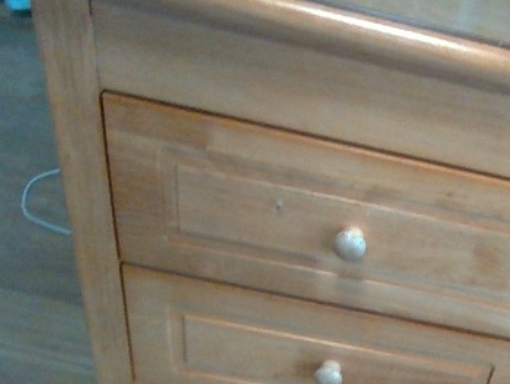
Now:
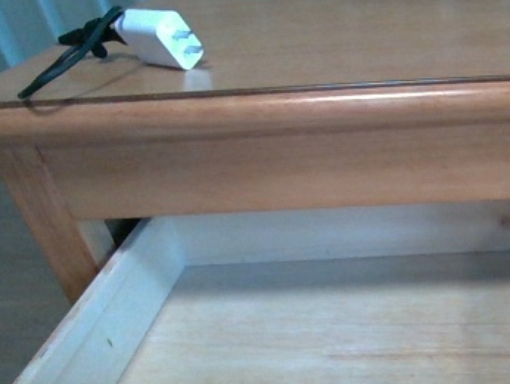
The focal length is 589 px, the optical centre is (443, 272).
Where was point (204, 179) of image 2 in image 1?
[258, 82]
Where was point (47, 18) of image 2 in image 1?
out of view
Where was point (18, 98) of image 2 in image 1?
out of view
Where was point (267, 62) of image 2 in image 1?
out of view
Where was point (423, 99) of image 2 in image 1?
[507, 63]
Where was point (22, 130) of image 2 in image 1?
out of view
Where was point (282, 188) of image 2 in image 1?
[334, 114]
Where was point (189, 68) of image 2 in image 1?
out of view
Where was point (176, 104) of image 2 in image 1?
out of view
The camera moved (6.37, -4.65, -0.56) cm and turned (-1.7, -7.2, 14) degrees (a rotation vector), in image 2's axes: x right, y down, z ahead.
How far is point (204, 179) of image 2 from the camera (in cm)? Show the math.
Match in image 1: (258, 82)
Lens distortion: small
Without the rotation = (258, 82) rotated by (1.7, 7.2, -14) degrees = (294, 110)
Disparity in x = 294 - 204 = 90 px
Pixels from centre = 294 - 443 = -149 px
Depth = (focal length × move right - pixels from centre × move ahead) / disparity = (589 × 6.37 - (-149) × (-0.56)) / 90 = (3751.93 - 83.44) / 90 = 3668.49 / 90 = 40.8 cm
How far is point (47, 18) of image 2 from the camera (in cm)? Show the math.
Match in image 1: out of view, so can't triangulate
Estimated depth ≈ 145.2 cm
